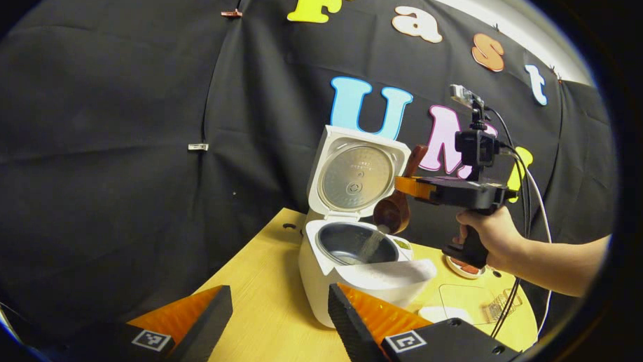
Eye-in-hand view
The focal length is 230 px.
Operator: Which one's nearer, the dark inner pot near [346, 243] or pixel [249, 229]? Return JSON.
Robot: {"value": "dark inner pot near [346, 243]"}
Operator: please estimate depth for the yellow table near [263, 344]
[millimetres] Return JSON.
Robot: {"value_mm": 301}
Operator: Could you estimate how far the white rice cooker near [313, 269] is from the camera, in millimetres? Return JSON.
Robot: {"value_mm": 437}
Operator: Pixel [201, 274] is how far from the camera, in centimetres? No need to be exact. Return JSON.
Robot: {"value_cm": 101}
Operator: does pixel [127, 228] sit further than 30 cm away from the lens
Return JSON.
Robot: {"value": true}
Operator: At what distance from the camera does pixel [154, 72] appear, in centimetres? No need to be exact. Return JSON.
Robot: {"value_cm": 49}
